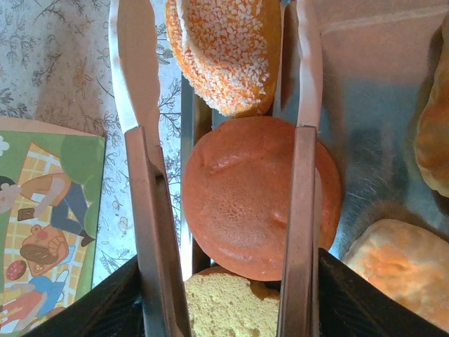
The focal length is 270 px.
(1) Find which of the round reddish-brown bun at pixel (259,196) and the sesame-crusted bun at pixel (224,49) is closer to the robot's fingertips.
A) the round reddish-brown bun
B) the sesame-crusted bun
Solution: A
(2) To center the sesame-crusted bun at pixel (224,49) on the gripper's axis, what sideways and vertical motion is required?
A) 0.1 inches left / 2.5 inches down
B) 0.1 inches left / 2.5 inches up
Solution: B
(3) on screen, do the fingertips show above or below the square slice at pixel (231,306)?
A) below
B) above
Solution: B
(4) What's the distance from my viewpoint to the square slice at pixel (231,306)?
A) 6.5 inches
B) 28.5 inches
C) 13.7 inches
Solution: A
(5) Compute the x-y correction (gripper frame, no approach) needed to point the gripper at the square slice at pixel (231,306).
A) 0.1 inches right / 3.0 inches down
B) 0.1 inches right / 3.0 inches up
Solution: A
